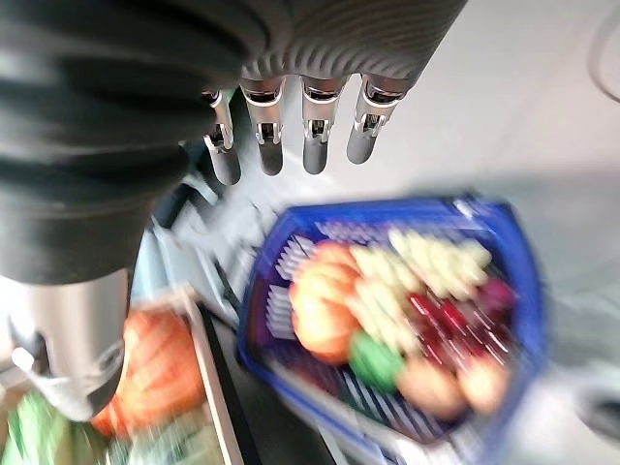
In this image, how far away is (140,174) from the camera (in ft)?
0.197

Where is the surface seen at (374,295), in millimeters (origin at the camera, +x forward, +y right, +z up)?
(530, 140, -86)

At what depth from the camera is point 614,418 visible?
480 mm

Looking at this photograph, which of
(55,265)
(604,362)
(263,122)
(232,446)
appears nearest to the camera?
(55,265)

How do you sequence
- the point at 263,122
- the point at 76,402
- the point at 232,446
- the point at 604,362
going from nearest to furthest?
1. the point at 76,402
2. the point at 263,122
3. the point at 232,446
4. the point at 604,362

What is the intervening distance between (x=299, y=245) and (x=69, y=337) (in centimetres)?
61.4

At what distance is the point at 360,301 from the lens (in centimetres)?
55.0

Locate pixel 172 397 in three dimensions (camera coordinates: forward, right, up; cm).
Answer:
(51.2, -19.8, -25.0)

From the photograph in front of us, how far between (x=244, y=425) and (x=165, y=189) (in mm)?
484

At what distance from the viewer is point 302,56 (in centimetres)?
7.7

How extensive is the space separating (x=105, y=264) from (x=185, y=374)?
0.521m

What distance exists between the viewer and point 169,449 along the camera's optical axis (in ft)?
1.423

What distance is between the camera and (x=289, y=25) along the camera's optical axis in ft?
0.215

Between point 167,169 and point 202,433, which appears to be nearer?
point 167,169

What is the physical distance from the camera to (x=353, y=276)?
1.917 ft

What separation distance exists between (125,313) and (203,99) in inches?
2.30

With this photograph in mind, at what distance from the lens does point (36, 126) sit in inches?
1.81

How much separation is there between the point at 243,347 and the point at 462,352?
1.238 ft

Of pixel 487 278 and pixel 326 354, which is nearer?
pixel 487 278

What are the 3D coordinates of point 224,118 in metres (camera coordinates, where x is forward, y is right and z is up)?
(0.136, -0.030, 0.056)

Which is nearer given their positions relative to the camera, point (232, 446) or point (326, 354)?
point (232, 446)

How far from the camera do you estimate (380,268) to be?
0.532m
